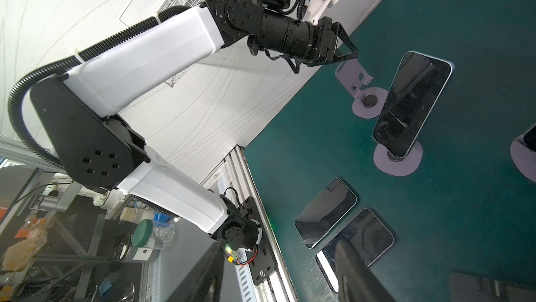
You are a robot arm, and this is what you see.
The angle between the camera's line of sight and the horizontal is 42°.
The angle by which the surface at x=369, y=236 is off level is 4°.
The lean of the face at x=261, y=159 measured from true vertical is 90°.
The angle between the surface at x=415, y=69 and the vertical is 47°.
